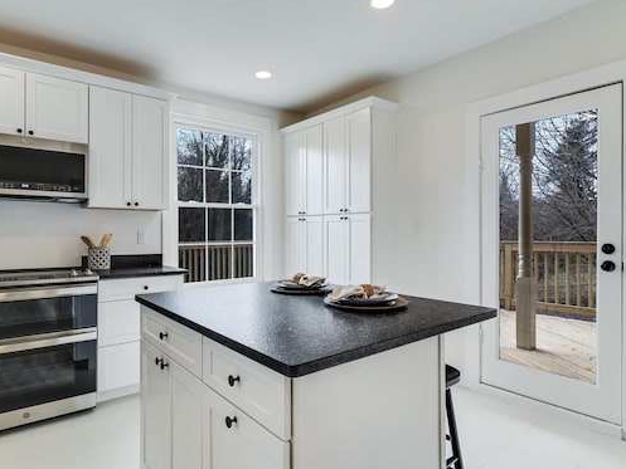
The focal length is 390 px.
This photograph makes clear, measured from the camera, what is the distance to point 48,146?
2711 millimetres

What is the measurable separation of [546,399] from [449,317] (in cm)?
186

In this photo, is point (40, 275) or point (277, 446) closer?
point (277, 446)

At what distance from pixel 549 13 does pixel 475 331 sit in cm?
226

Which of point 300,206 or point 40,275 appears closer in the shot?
point 40,275

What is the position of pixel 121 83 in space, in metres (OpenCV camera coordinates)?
(-1.53, -1.20, 3.04)

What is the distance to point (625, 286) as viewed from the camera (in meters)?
2.37

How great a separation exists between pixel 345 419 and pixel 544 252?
89.2 inches

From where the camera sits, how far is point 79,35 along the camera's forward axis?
8.85ft

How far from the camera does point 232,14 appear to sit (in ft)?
8.15

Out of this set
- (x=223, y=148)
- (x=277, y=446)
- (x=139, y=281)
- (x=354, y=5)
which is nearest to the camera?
(x=277, y=446)

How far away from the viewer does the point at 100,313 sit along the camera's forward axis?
2.74 meters

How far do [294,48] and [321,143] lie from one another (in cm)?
111

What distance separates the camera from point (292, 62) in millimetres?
3214

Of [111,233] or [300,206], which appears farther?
[300,206]

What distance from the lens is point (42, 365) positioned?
2.47 m

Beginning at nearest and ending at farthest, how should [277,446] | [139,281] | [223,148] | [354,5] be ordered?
[277,446]
[354,5]
[139,281]
[223,148]

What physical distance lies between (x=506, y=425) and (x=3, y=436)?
3.13 meters

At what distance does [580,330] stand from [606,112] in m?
1.37

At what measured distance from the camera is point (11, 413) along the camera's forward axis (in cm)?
236

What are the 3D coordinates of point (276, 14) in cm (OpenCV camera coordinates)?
(-24, -142, 249)

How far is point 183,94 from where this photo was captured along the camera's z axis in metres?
3.72

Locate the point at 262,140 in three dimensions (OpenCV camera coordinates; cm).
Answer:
(-57, -105, 433)
